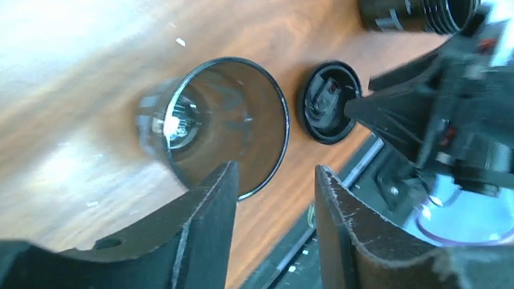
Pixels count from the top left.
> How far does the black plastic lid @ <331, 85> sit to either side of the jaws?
4.9 centimeters right.
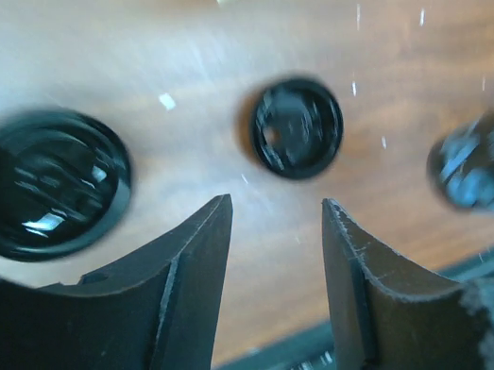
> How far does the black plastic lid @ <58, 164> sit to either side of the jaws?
13.8 centimeters left.
